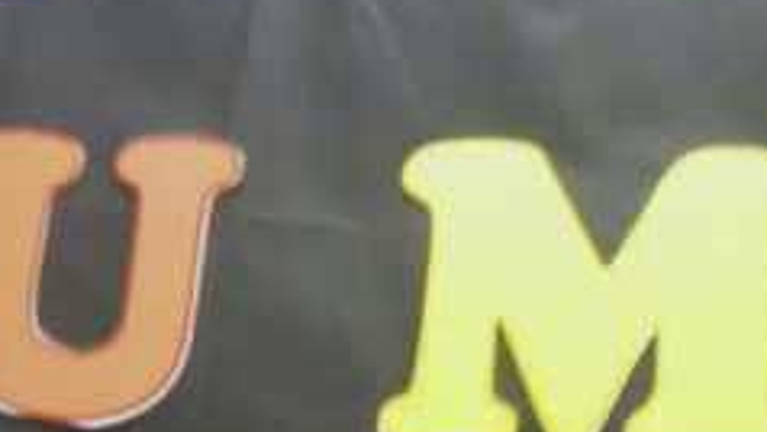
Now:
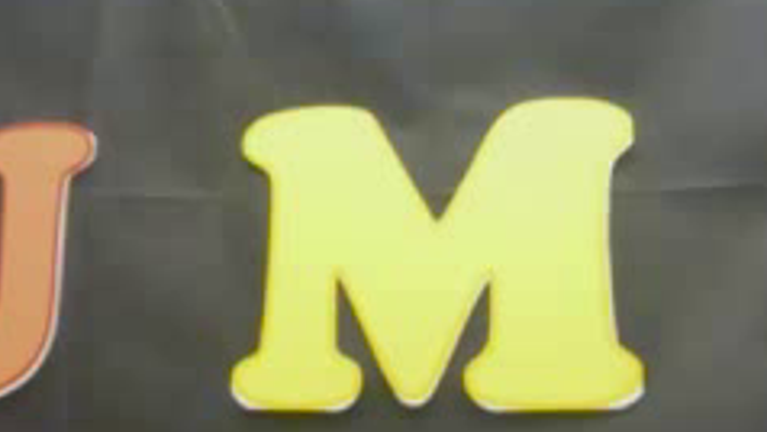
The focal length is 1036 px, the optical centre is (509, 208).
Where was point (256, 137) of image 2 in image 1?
[416, 167]
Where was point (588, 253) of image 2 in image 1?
[760, 309]
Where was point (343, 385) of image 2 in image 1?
[496, 431]
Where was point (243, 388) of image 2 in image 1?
[389, 429]
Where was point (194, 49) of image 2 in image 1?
[352, 71]
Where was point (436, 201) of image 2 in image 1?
[605, 246]
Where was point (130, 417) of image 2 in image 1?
out of view
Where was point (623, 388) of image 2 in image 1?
out of view
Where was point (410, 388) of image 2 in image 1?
out of view
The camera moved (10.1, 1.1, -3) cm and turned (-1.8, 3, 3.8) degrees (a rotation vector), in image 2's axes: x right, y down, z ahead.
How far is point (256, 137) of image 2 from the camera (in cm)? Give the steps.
Same point in image 1: (416, 167)
Lens distortion: too large to triangulate
Depth by eye ≈ 91.8 cm
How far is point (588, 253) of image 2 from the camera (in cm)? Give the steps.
Same point in image 1: (760, 309)
Lens distortion: too large to triangulate
Depth by eye ≈ 87.2 cm
